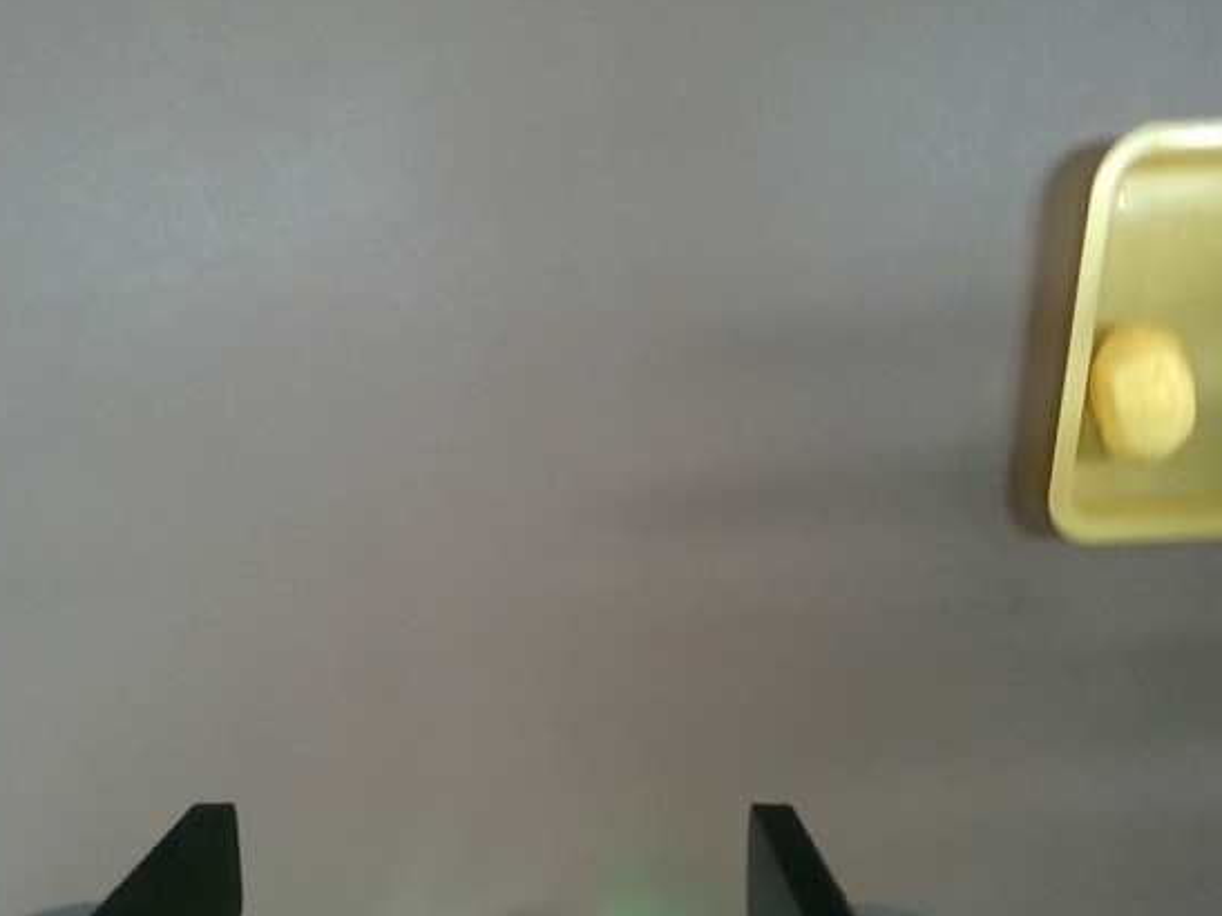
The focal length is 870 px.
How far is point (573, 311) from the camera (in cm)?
57.4
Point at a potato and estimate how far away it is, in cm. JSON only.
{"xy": [1140, 389], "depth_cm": 54.8}
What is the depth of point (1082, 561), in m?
0.617
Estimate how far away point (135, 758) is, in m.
0.672
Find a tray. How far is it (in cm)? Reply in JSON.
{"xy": [1071, 472], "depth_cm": 58.7}
